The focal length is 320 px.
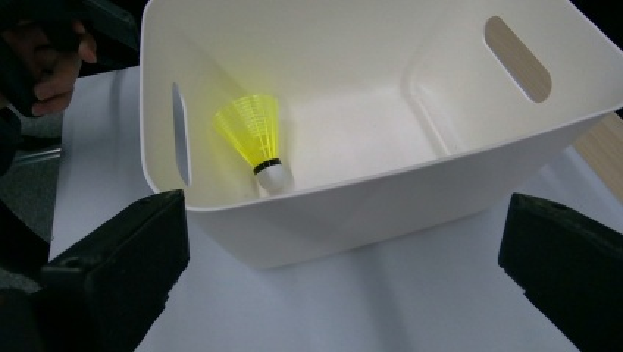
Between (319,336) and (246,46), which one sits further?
(246,46)

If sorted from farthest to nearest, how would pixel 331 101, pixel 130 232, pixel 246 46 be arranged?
pixel 331 101, pixel 246 46, pixel 130 232

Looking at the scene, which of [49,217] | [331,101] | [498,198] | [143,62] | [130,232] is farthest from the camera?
[49,217]

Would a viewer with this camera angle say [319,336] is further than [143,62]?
Yes

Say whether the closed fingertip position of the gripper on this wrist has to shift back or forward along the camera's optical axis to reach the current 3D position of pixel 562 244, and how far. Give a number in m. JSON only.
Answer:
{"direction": "back", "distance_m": 0.043}

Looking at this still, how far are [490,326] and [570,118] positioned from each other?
6.31 inches

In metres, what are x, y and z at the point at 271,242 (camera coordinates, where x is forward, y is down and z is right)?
(0.193, 0.041, -0.024)

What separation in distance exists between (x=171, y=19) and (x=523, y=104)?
266mm

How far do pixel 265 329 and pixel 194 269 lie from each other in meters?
0.079

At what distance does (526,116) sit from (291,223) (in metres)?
0.198

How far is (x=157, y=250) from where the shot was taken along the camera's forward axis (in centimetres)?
6.8

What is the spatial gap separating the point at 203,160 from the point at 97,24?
12.0 cm

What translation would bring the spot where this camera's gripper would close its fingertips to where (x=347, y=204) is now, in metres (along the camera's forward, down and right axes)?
(0.049, 0.008, 0.010)

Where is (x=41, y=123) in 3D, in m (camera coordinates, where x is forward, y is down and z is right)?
(1.144, -0.188, -0.971)

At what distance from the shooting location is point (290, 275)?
0.267 metres

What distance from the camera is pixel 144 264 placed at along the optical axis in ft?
0.210

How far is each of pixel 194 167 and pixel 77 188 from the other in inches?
6.92

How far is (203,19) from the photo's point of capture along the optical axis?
24.0 cm

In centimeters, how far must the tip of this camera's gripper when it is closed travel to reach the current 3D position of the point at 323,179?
19.4

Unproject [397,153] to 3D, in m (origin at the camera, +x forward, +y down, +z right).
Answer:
(0.317, -0.022, 0.086)

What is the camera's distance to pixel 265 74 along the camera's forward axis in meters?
0.305

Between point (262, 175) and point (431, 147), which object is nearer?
point (262, 175)

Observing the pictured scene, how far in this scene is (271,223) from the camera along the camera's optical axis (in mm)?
163

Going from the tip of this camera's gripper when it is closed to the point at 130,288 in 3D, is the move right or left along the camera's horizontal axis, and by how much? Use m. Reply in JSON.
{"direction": "left", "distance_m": 0.043}

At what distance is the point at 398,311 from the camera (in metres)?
0.250

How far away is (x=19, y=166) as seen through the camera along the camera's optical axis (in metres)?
1.086

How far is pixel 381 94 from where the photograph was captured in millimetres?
352
